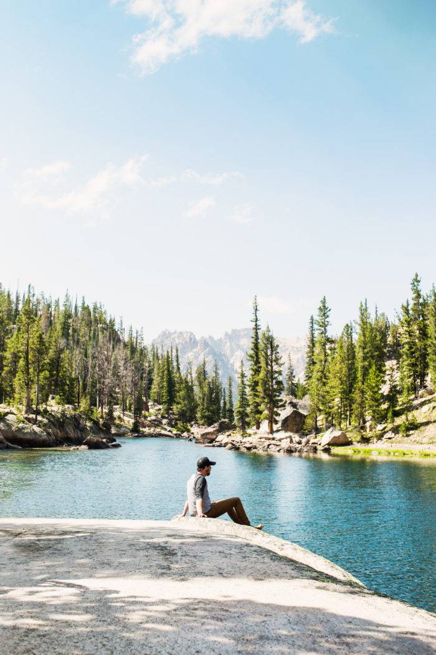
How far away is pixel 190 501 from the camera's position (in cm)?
1193

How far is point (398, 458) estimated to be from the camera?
168 ft

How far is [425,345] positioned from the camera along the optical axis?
3034 inches

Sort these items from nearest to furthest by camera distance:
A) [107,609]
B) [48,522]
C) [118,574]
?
1. [107,609]
2. [118,574]
3. [48,522]

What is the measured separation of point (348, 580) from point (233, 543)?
2.12 meters

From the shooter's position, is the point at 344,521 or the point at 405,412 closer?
the point at 344,521

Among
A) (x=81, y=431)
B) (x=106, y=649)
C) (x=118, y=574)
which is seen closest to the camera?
(x=106, y=649)

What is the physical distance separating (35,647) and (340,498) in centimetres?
2578

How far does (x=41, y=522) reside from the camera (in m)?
10.6

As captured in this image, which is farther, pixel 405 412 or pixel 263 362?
pixel 263 362

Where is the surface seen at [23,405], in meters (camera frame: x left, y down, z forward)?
(27.51, 11.00, 65.31)

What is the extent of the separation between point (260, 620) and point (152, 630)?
1.15 metres

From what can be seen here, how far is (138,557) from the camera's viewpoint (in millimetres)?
7211

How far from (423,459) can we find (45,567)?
50539mm

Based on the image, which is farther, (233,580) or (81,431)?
(81,431)

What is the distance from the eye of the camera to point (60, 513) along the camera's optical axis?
21.8 metres

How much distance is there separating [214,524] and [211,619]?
596 centimetres

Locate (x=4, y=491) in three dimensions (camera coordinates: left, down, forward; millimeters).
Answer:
(12310, 9470, 26578)

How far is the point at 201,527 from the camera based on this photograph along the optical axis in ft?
35.2

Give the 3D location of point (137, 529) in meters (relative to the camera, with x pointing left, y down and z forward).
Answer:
(1.69, 4.24, 9.70)

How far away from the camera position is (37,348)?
66438mm

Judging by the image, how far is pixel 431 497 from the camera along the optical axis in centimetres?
2661

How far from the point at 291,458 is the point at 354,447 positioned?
12651 millimetres
